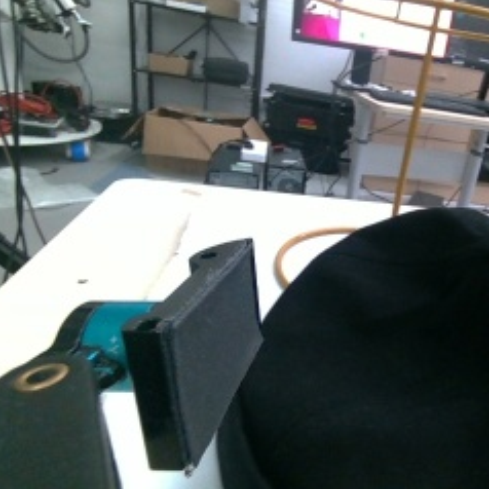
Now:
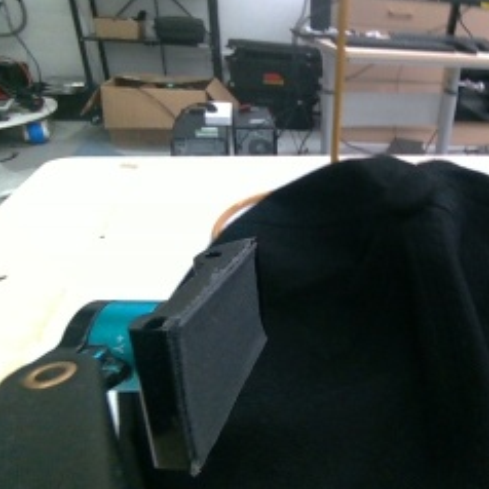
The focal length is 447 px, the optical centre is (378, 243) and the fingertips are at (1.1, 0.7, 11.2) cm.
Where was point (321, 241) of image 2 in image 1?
[408, 278]
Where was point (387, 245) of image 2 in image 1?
[478, 286]
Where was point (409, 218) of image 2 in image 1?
out of view
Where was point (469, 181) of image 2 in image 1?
out of view
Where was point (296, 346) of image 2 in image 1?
[380, 368]
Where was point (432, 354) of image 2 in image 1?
out of view
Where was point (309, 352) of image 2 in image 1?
[396, 375]
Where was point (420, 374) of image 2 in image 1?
out of view
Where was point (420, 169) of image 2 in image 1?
out of view
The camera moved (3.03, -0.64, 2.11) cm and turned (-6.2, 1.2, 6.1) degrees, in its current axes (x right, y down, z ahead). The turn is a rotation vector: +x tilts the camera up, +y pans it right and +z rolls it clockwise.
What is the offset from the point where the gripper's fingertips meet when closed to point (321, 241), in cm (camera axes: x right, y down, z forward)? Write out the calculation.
Same point in image 1: (408, 278)
Lens distortion: small
Corrected for the turn = (408, 278) rotated by (6.2, -1.2, -6.1) degrees = (400, 227)
Disparity in x = 400 - 321 = 79 px
Pixels from centre = 400 - 378 = 22 px
Depth = (focal length · move right - pixels from centre · move ahead) / disparity = (447 · 3.03 - 22 · 2.11) / 79 = (1354.41 - 46.42) / 79 = 1307.99 / 79 = 16.6 cm
Right of the camera = (x - centre x) · depth / focal length = (321 - 378) · 16.6 / 447 = -2.1 cm
Down from the camera = (y - centre y) · depth / focal length = (241 - 243) · 16.6 / 447 = -0.1 cm
Offset = (right, down, depth) - fingertips = (-2.1, -0.1, 16.6) - (1.1, 0.7, 11.2) = (-3.2, -0.8, 5.4) cm
Would closing now pinch that exact spot? no
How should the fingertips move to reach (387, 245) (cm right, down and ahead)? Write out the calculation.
Same point in image 1: (478, 286)
Lens distortion: small
Corrected for the turn = (478, 286) rotated by (6.2, -1.2, -6.1) degrees = (469, 227)
Disparity in x = 469 - 387 = 82 px
Pixels from centre = 469 - 378 = 91 px
Depth = (focal length · move right - pixels from centre · move ahead) / disparity = (447 · 3.03 - 91 · 2.11) / 82 = (1354.41 - 192.01) / 82 = 1162.4 / 82 = 14.2 cm
Right of the camera = (x - centre x) · depth / focal length = (387 - 378) · 14.2 / 447 = 0.3 cm
Down from the camera = (y - centre y) · depth / focal length = (245 - 243) · 14.2 / 447 = 0.1 cm
Offset = (right, down, depth) - fingertips = (0.3, 0.1, 14.2) - (1.1, 0.7, 11.2) = (-0.8, -0.6, 3.0) cm
Would closing now pinch that exact spot? no
